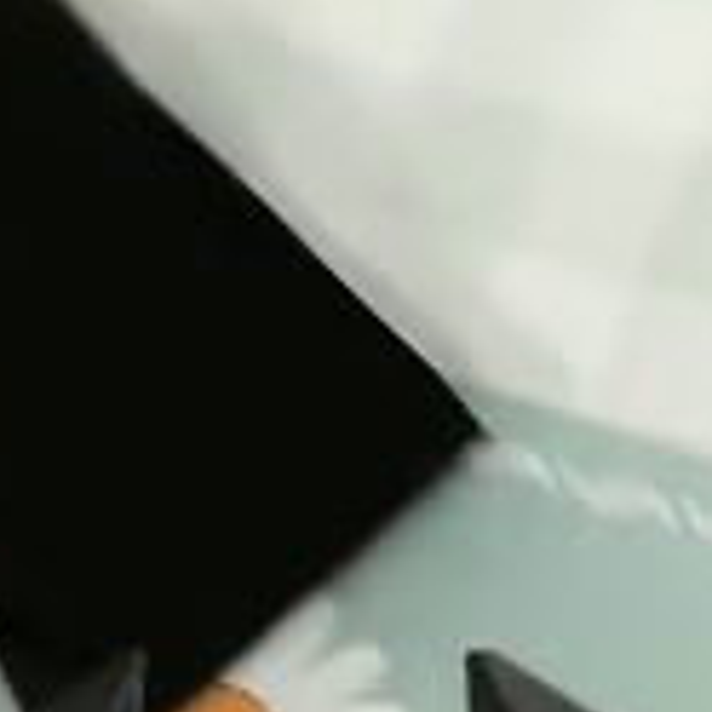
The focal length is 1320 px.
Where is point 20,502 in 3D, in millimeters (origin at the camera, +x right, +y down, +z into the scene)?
(-107, 47, 413)

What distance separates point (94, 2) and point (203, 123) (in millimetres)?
51

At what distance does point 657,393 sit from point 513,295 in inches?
1.88

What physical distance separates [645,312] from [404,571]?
103 millimetres

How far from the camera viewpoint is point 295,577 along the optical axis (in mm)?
397

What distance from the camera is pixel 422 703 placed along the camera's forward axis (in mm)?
391

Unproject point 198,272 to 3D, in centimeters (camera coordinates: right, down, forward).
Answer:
(-4.7, -2.5, 39.1)

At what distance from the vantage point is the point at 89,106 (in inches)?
15.52

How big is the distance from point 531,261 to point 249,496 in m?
0.109

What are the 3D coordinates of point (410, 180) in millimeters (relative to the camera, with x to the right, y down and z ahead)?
(15, -50, 379)

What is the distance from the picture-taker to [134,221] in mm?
393

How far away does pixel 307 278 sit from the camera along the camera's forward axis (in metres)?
0.386

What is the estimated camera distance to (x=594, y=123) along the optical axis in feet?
1.189

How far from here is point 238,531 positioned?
0.398 metres

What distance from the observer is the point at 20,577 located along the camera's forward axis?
419 millimetres

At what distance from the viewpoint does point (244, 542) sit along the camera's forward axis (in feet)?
1.305

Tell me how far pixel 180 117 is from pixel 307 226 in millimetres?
52

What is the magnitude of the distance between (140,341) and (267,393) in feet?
0.138
